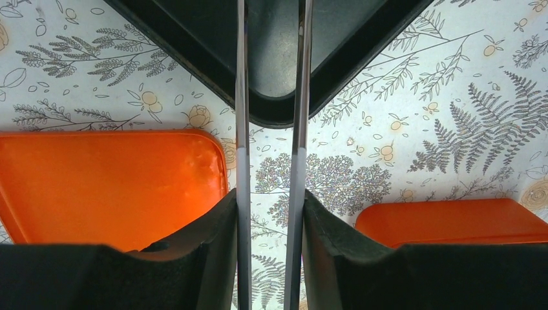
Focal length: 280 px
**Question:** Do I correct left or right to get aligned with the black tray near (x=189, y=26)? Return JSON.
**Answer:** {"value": "left"}

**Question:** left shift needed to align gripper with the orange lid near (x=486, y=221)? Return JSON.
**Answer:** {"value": false}

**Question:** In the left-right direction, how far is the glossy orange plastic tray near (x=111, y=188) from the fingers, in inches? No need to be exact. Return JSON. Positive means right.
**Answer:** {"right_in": -5}

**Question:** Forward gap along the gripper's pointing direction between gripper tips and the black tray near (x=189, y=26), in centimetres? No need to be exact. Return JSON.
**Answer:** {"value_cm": 11}

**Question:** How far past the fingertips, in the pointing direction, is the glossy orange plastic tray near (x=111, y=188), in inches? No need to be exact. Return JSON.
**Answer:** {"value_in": 2}

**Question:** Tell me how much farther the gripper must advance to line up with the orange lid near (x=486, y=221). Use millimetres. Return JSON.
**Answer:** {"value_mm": 40}

